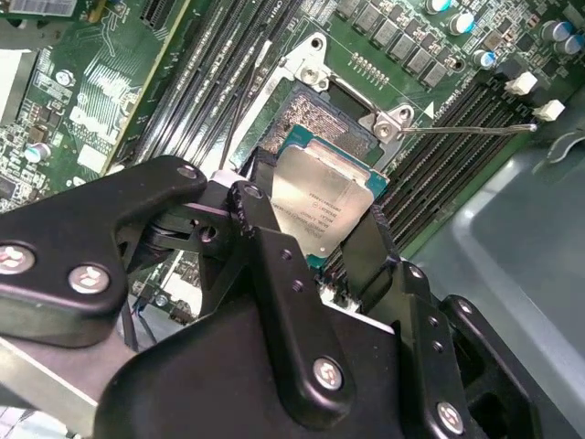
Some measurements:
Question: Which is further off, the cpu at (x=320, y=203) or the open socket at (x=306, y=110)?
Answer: the open socket

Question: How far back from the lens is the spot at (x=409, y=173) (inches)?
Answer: roughly 7.7 in

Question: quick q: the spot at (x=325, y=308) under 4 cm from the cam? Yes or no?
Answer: no

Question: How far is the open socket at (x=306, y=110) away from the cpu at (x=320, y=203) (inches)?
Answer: roughly 2.2 in

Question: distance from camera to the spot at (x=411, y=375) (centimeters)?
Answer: roughly 7.7 cm

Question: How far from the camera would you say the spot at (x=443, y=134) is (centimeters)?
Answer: roughly 18.8 cm

